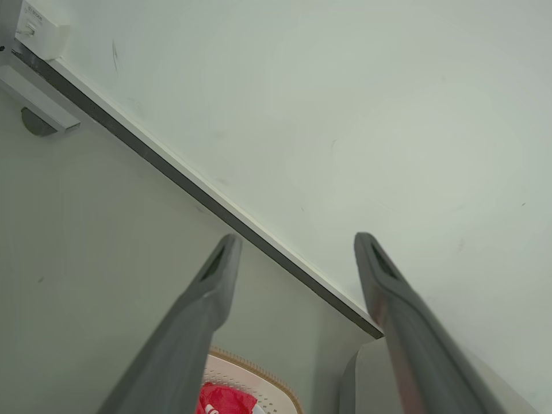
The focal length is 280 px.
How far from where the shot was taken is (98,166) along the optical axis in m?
0.650

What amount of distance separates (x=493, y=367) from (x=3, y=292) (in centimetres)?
137.8

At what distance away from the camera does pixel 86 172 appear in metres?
0.621

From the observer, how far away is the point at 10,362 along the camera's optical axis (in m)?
0.376

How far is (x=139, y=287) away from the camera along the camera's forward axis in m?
0.553

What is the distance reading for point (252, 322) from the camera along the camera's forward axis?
2.216 feet

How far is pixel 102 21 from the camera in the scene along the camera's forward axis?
59.5cm

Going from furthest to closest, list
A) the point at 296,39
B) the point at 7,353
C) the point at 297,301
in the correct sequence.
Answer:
the point at 297,301 > the point at 296,39 > the point at 7,353

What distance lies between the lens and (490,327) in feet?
2.726

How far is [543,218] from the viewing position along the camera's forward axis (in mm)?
616

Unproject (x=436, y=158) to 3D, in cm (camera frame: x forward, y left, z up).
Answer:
(60.1, -35.5, 10.8)

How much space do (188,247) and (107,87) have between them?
41.7 cm

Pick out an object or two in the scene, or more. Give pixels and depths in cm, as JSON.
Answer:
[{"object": "basket", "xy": [259, 374], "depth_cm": 44.6}]

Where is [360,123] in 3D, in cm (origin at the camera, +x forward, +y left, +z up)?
(59.9, -18.1, 17.9)

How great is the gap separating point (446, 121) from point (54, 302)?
0.789 m

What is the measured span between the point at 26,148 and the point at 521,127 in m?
0.994

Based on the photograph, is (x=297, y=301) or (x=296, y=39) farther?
(x=297, y=301)

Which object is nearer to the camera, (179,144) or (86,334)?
(86,334)
